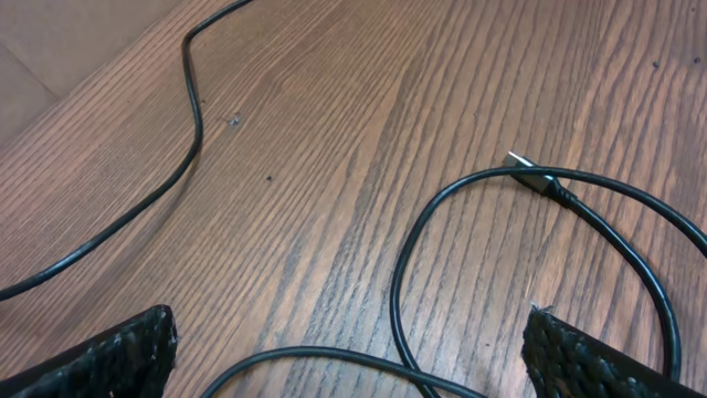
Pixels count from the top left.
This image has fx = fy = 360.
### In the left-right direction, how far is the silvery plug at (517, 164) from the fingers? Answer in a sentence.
With respect to the gripper tips, the lateral displacement of the silvery plug at (517, 164) is 9.2 centimetres to the right.

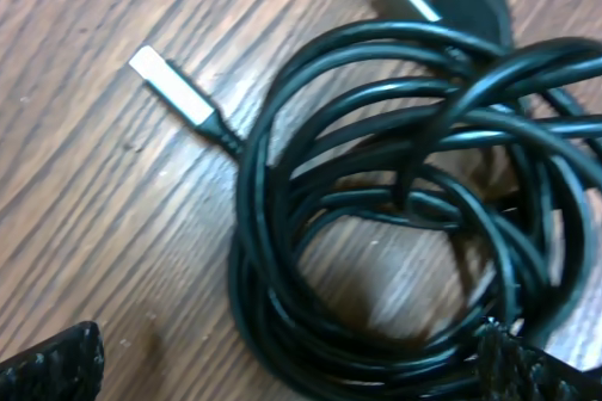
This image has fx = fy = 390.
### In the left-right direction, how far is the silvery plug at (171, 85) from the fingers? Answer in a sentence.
With respect to the gripper tips, the lateral displacement of the silvery plug at (171, 85) is 3.8 centimetres to the left.

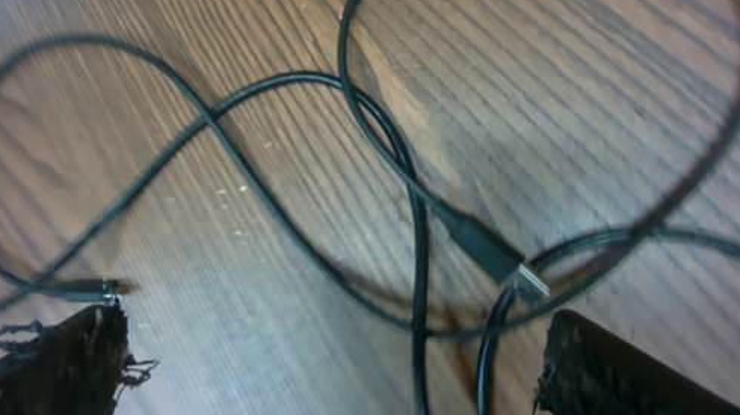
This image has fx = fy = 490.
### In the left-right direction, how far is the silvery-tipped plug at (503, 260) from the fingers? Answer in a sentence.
With respect to the gripper tips, the lateral displacement of the silvery-tipped plug at (503, 260) is 6.0 centimetres to the right.

